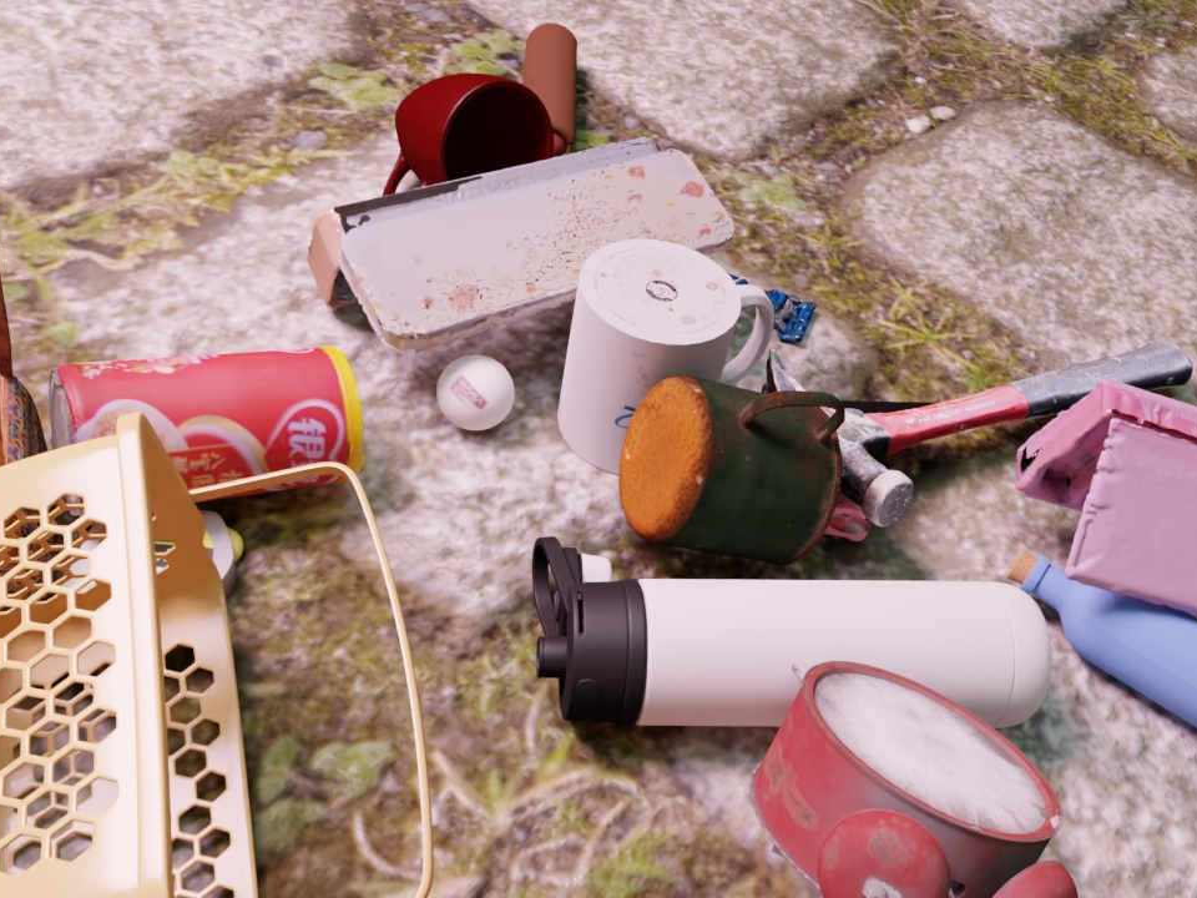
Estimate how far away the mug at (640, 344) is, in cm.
62.0
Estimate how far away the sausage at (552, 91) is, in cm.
83.1
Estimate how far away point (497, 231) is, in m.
0.609
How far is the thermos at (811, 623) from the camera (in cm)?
53.4
